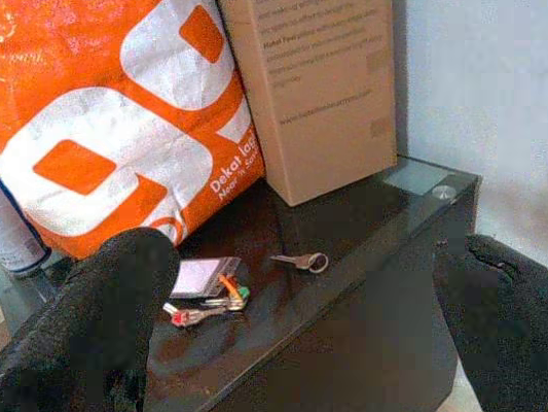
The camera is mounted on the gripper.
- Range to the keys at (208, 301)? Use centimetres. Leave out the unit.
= 44.7
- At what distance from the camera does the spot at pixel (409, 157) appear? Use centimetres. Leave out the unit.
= 64.6
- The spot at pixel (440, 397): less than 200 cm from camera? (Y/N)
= Y.
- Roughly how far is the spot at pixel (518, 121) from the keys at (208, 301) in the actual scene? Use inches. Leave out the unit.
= 16.4
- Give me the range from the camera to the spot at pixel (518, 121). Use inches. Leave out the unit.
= 19.7
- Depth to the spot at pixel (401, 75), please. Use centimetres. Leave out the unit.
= 58.6
